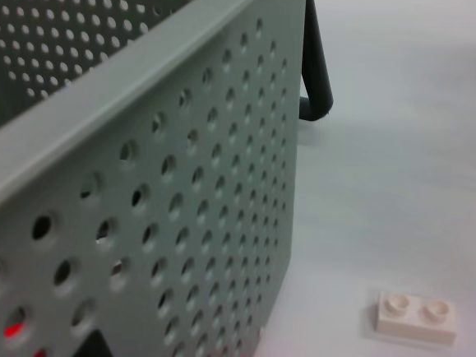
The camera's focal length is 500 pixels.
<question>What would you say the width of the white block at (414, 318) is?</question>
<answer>Approximately 0.018 m.</answer>
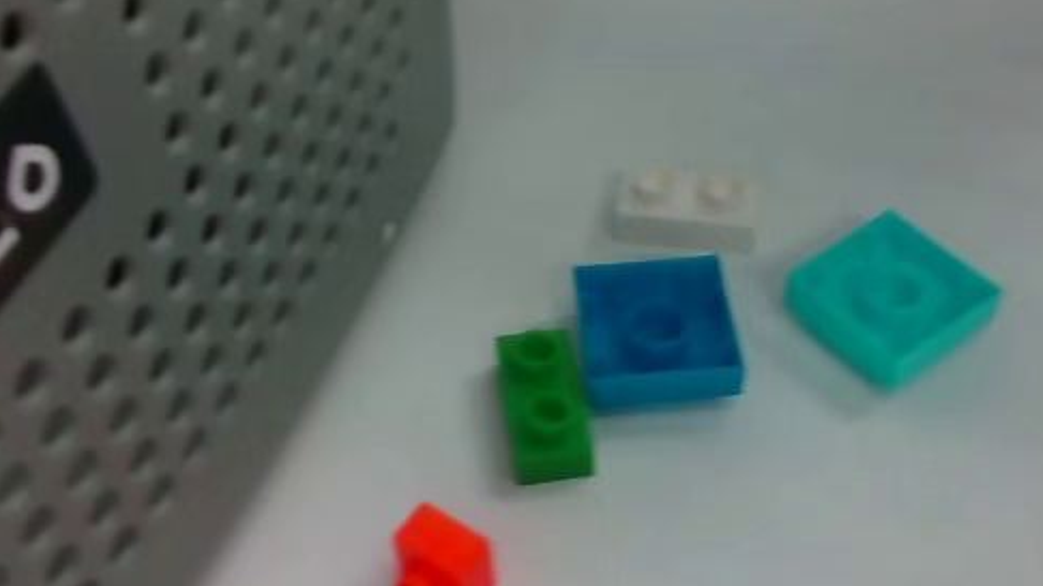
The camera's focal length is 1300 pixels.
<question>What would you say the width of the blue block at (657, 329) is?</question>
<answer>Approximately 0.032 m.</answer>
